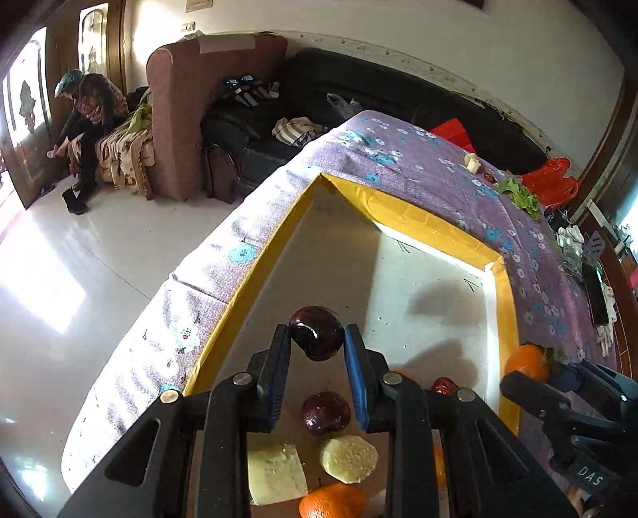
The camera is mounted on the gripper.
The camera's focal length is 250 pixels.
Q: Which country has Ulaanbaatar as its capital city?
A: Mongolia
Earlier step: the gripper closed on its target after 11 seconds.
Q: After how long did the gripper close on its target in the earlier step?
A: 11 seconds
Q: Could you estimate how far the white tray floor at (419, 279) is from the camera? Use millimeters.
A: Approximately 226mm.
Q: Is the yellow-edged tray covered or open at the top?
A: The tray is open at the top, leaving its interior exposed.
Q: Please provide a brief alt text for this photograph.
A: A black robotic gripper works above a yellow-edged tray on a patterned cloth in a living room, with a person seated in the background.
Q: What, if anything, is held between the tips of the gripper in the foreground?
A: The gripper is holding a dark, glossy, round fruit between its tips.
